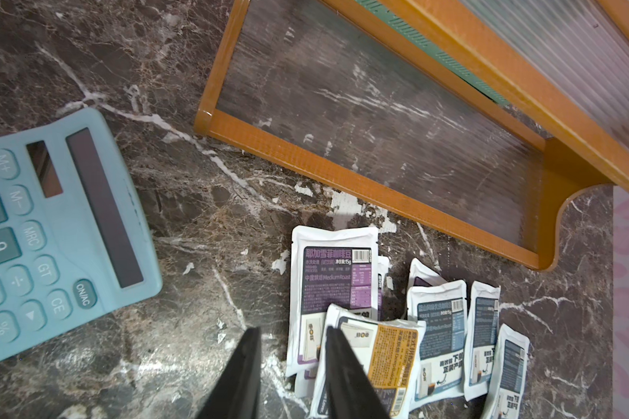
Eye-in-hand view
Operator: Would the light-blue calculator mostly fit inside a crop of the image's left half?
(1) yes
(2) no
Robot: (1) yes
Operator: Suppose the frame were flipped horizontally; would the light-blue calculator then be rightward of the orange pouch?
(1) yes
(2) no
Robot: (1) yes
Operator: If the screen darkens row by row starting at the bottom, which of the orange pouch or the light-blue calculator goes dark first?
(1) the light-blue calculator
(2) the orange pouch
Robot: (2) the orange pouch
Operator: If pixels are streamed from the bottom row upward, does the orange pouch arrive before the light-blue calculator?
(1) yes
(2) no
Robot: (1) yes
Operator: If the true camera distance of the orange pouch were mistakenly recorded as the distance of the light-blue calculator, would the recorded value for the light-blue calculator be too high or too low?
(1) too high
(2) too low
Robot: (1) too high
